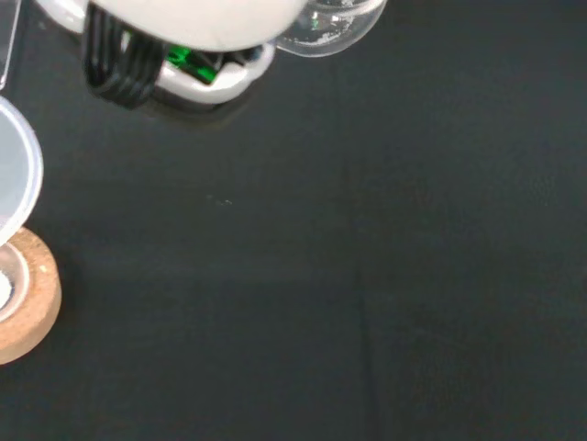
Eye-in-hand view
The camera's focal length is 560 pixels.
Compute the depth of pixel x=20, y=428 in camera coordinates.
About 31.5 cm.

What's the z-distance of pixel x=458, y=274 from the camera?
It's about 43.7 cm away.

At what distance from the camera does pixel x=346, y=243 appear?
I'd estimate 42.2 cm.

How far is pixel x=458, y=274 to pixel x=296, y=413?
Around 16.9 cm, point to point.

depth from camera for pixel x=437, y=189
It's about 46.7 cm away.

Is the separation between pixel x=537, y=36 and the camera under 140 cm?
Yes

